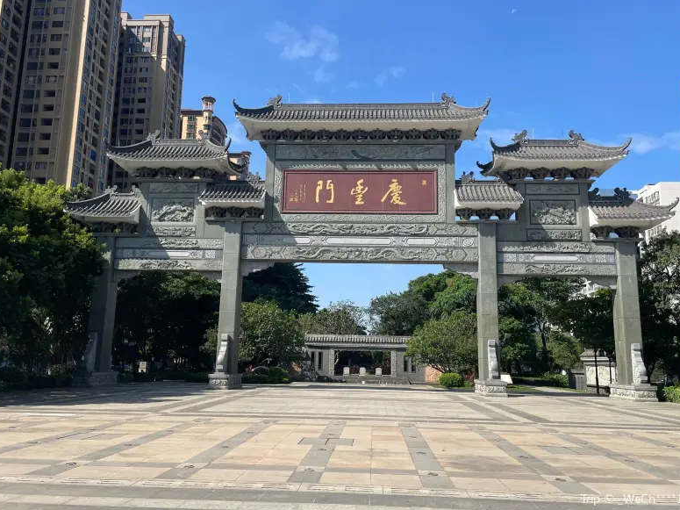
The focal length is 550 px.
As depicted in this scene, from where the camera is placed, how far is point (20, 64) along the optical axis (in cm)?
5385

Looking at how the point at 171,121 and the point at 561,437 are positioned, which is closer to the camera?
the point at 561,437

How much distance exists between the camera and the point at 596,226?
20.9 meters

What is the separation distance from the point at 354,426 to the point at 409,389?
15.0m

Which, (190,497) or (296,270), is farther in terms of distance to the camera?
(296,270)

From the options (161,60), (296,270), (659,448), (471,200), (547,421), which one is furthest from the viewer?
(161,60)

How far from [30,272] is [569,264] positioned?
1864 cm

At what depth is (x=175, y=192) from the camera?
894 inches

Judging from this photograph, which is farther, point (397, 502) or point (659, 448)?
point (659, 448)

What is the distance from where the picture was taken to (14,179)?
1996 cm

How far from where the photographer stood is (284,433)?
9483 millimetres

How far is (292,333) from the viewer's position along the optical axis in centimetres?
2975

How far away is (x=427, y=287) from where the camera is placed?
49366 millimetres

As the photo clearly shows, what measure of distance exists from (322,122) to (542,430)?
15.2 m

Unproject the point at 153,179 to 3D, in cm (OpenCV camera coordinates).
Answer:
(-772, -313, 2276)

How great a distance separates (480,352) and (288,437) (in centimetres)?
1319

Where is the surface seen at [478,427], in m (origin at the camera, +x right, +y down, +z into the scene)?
(2.80, 3.47, 11.07)

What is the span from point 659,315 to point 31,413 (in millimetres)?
21577

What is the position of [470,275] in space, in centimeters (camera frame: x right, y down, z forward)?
(513, 79, 2150)

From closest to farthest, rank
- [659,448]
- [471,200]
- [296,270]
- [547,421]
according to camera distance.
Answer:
[659,448], [547,421], [471,200], [296,270]

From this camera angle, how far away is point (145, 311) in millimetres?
27553

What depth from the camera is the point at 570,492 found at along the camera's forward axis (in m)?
5.67

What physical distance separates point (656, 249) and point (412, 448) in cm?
1852
